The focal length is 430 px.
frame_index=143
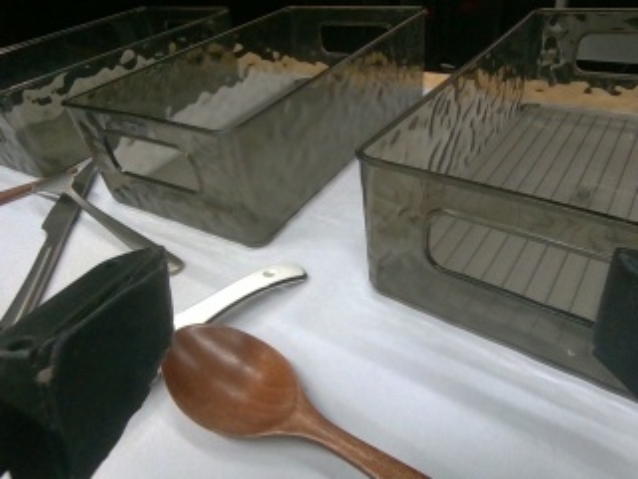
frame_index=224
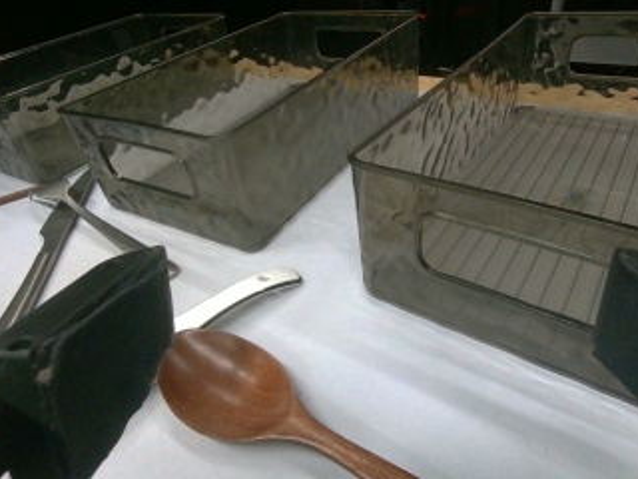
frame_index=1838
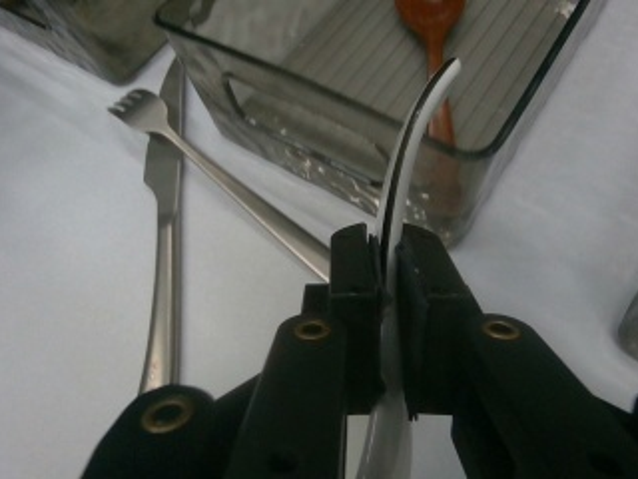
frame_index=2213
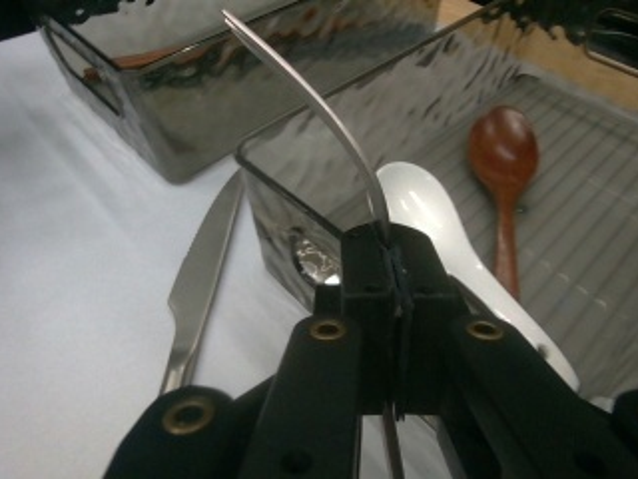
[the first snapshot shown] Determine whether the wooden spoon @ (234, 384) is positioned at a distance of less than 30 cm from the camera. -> yep
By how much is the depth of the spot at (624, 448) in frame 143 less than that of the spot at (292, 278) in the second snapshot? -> 8.3 cm
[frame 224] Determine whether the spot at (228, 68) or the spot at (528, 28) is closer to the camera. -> the spot at (528, 28)
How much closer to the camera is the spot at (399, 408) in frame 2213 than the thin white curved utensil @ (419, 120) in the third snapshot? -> 2.9 cm
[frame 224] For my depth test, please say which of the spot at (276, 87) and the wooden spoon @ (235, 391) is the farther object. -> the spot at (276, 87)
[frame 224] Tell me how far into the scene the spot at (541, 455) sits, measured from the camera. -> 14.9 cm
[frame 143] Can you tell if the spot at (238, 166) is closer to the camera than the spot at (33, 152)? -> yep
